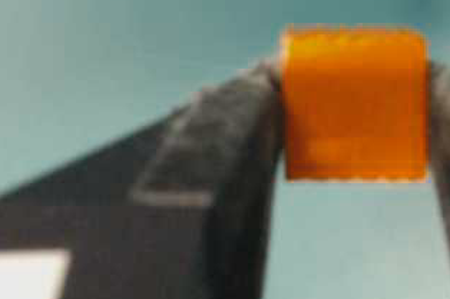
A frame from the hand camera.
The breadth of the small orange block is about 2.1 centimeters.
